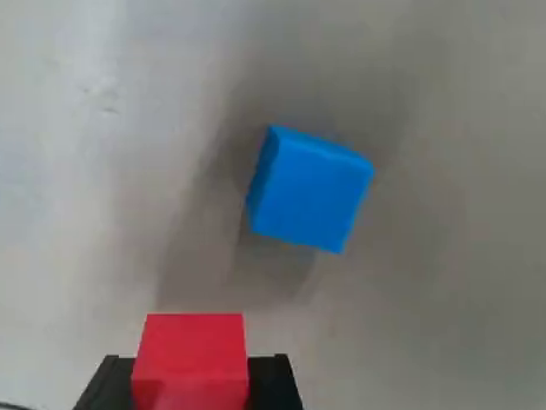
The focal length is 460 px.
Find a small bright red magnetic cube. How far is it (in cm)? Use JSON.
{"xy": [191, 384], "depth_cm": 12.4}
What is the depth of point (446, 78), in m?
0.182
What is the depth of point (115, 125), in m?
0.185
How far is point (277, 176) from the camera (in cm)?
16.0
